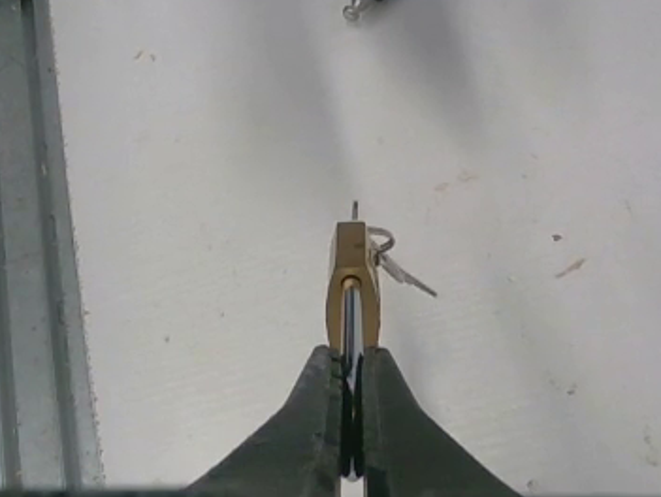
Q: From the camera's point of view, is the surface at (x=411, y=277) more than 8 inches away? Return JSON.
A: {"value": true}
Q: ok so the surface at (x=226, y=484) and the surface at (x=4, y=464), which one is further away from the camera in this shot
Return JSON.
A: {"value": "surface at (x=4, y=464)"}
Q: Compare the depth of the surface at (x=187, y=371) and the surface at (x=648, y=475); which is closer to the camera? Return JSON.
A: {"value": "surface at (x=648, y=475)"}
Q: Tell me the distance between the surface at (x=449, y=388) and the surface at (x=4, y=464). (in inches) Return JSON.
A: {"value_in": 8.4}
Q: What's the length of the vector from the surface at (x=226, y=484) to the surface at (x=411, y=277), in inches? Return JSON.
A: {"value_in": 10.6}
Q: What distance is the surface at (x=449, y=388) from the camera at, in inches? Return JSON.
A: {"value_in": 12.6}
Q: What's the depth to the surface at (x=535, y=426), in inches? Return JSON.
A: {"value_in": 12.1}
